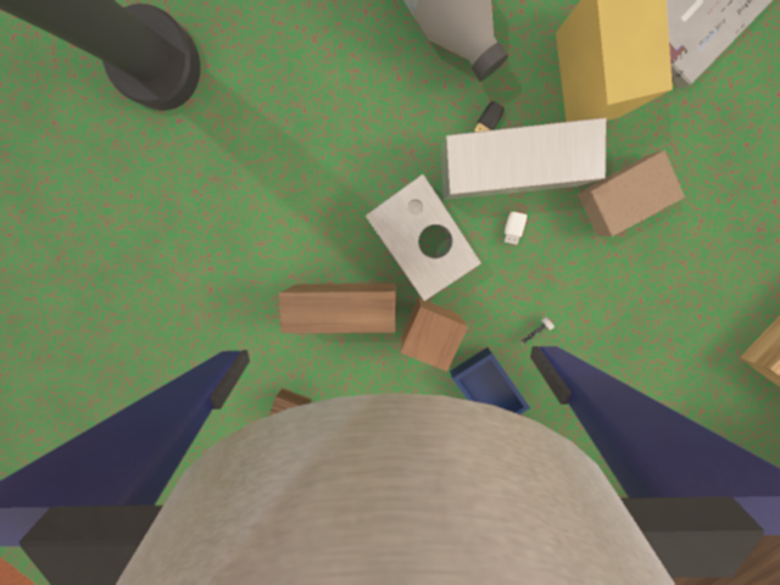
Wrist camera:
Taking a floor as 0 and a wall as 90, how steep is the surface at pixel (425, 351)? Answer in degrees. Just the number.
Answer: 0
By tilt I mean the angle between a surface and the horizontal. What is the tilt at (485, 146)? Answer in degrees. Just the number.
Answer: 0
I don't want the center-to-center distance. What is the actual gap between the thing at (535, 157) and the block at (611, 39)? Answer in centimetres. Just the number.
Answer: 0.6
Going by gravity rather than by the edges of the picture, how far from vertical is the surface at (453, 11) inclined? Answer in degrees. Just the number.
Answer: 51
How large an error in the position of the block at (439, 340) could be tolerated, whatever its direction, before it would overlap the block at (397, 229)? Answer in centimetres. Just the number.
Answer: 0.4
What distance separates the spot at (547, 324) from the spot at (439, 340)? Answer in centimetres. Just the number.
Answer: 12.7
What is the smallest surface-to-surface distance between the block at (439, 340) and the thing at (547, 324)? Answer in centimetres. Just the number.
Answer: 7.3
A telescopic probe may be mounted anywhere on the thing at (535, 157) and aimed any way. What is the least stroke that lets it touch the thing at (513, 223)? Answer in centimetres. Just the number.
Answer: 2.0
